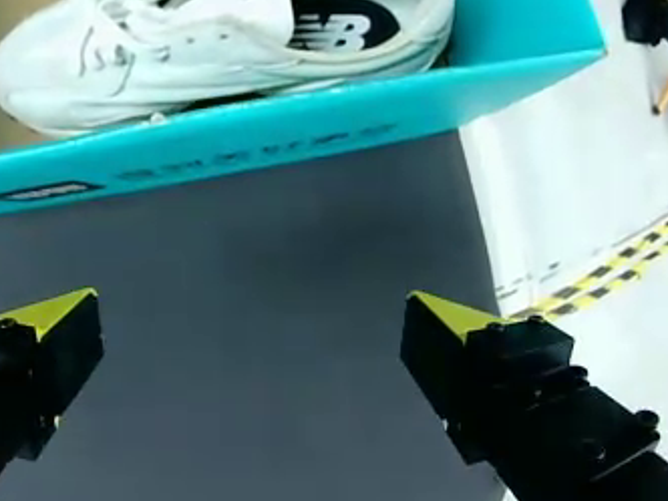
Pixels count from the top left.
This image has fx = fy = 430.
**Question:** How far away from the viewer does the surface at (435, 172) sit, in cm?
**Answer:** About 30.5 centimetres.

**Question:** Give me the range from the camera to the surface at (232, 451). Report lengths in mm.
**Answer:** About 293 millimetres.

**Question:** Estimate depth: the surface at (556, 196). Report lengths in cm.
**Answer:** About 121.9 centimetres.

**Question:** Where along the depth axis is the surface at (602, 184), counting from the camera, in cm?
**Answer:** About 126.3 centimetres.

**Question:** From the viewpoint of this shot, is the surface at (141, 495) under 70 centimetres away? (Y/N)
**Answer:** Y.

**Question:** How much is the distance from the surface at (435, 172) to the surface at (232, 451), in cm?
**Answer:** About 25.5 centimetres.

